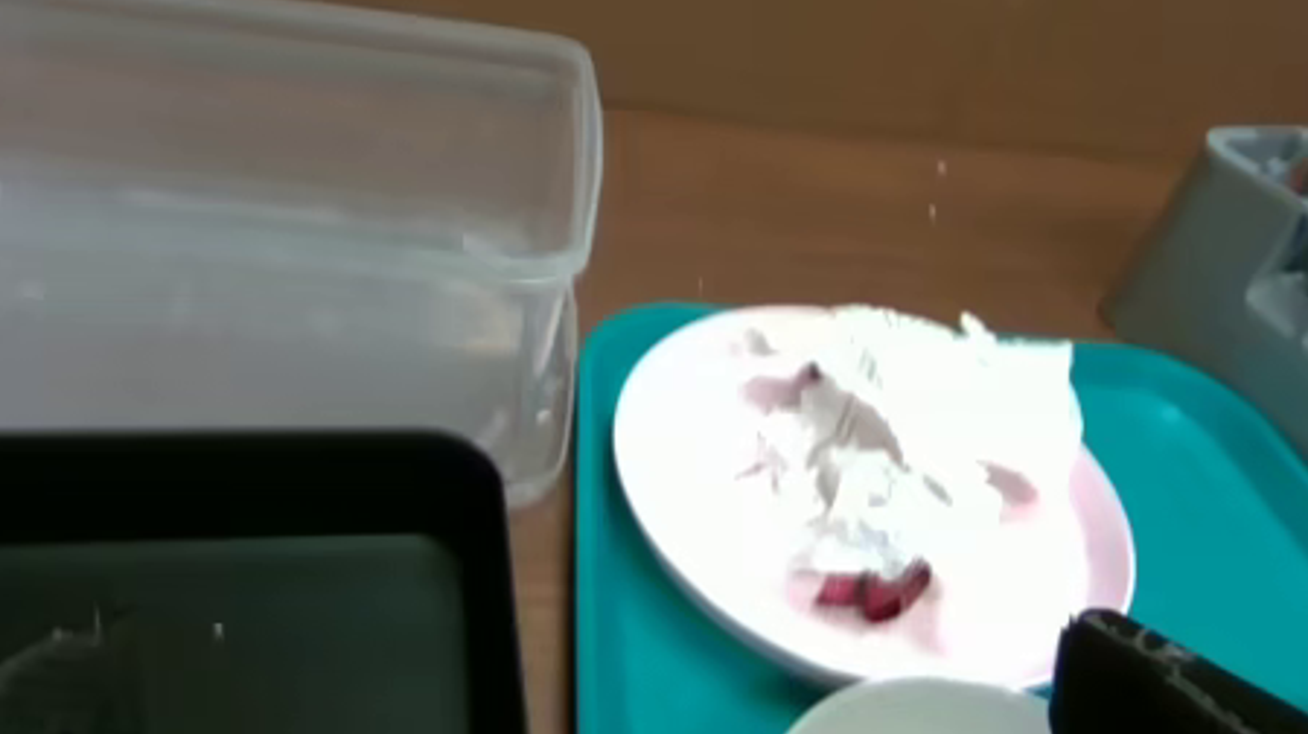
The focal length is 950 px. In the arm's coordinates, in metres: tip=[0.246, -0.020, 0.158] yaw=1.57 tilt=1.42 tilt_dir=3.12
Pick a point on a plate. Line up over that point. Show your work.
Plate: pixel (1041, 586)
Spot straight below the gripper: below the image
Offset right in the image ~ 0.177 m
Offset up in the image ~ 0.153 m
Image right, in the arm's axes = (cos(yaw), sin(yaw)) = (cos(1.57), sin(1.57)) = (0.001, 1.000)
Image up, in the arm's axes = (-sin(yaw), cos(yaw)) = (-1.000, 0.001)
Move = offset right * image right + offset up * image up = 0.177 * (0.001, 1.000) + 0.153 * (-1.000, 0.001) = (-0.153, 0.177) m
Goal = tip + move = (0.246, -0.020) + (-0.153, 0.177) = (0.093, 0.157) m
Distance to move = sqrt((-0.153)**2 + 0.177**2) = 0.234 m
Already lined up (within 0.02 m)? 0.234 >= 0.02, so no
